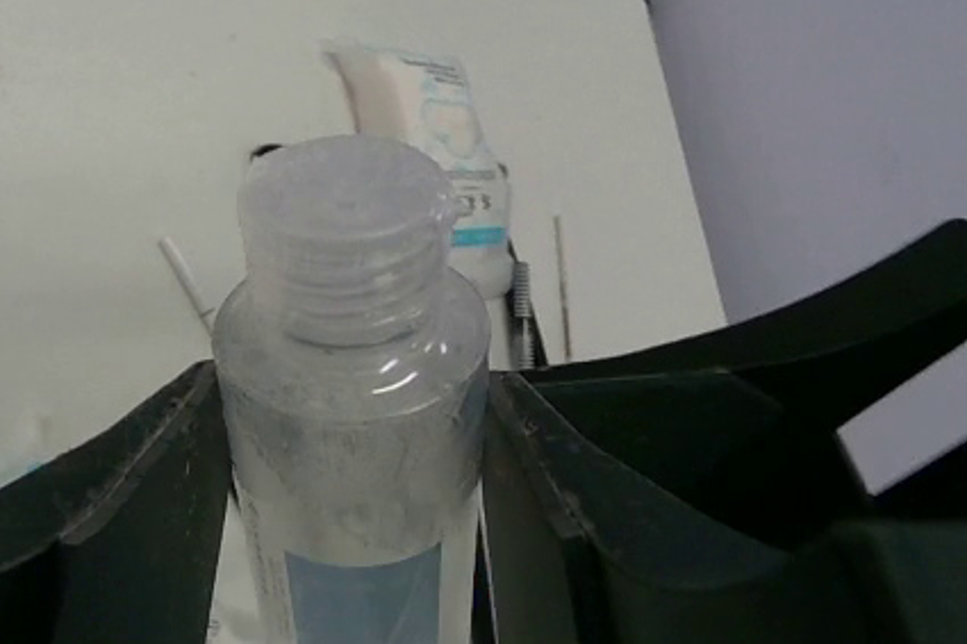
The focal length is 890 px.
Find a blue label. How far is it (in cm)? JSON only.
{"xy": [367, 622], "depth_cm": 14.3}
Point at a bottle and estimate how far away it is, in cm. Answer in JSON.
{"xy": [351, 337], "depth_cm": 11.6}
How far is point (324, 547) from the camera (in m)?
0.13
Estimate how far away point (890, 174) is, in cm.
73.1
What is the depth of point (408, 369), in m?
0.12
